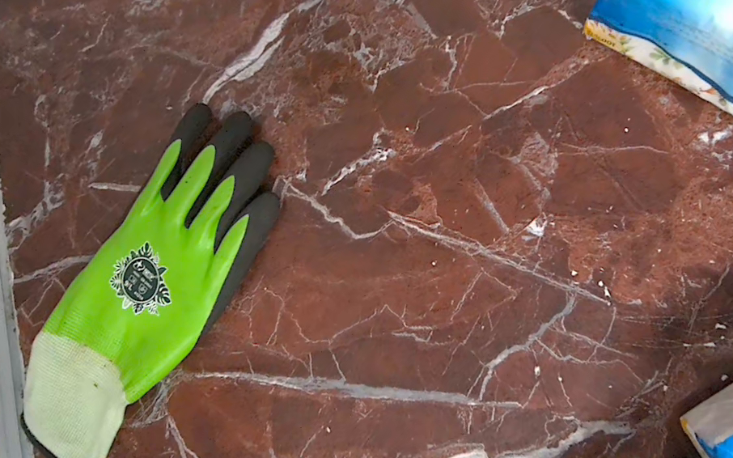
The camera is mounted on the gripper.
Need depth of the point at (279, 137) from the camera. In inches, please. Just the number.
14.8
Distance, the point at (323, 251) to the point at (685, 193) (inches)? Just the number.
8.7
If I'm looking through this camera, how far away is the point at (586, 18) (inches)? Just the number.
13.5
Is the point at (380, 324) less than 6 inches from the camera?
no
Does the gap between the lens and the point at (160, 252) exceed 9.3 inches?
yes
